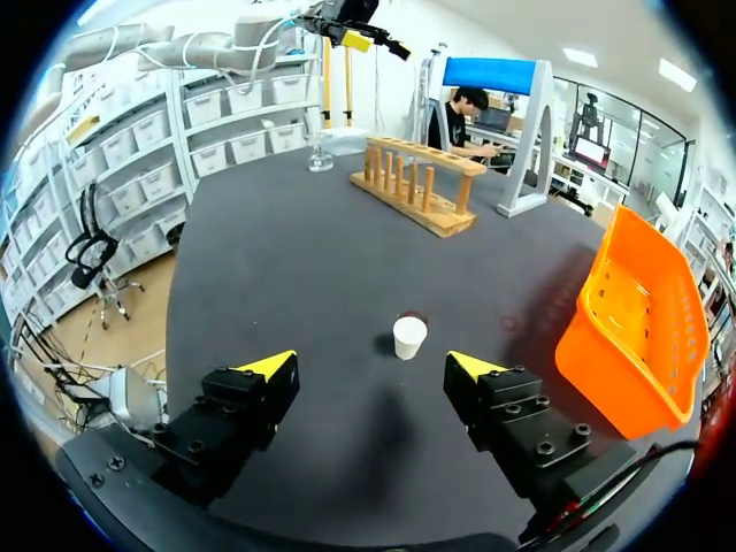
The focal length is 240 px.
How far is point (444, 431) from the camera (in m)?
0.118
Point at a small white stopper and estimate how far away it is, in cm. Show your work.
Position in the image: (407, 337)
Edge pixels: (393, 338), (424, 338)
Size in pixels = 424 − 393 = 31 px
Physical size ≈ 2.0 cm
Distance from the camera = focal length × physical size / size in pixels = 240 × 2.0 / 31 = 15.5 cm
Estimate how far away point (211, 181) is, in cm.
55.0
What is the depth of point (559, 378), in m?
0.131
